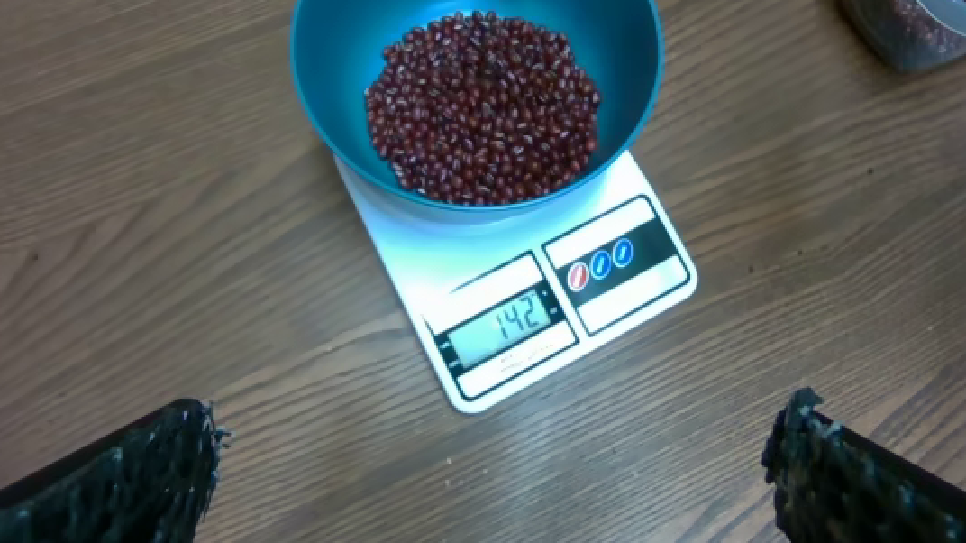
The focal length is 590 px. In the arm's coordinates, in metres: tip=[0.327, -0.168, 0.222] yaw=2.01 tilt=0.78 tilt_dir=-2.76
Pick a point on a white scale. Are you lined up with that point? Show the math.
White scale: pixel (525, 287)
Where the gripper would land if it went straight down: (474, 427)
Error right in the image ≈ 0.026 m
Error up in the image ≈ 0.072 m
Image right, in the arm's axes = (cos(yaw), sin(yaw)) = (cos(2.01), sin(2.01)) = (-0.425, 0.905)
Image up, in the arm's axes = (-sin(yaw), cos(yaw)) = (-0.905, -0.425)
Move = error right × image right + error up × image up = 0.026 × (-0.425, 0.905) + 0.072 × (-0.905, -0.425) = (-0.076, -0.007) m
New position = tip + move = (0.327, -0.168) + (-0.076, -0.007) = (0.251, -0.175) m
Length of the move = √((-0.076)² + (-0.007)²) = 0.076 m
Lined up (within 0.02 m)? 0.076 ≥ 0.02, so no
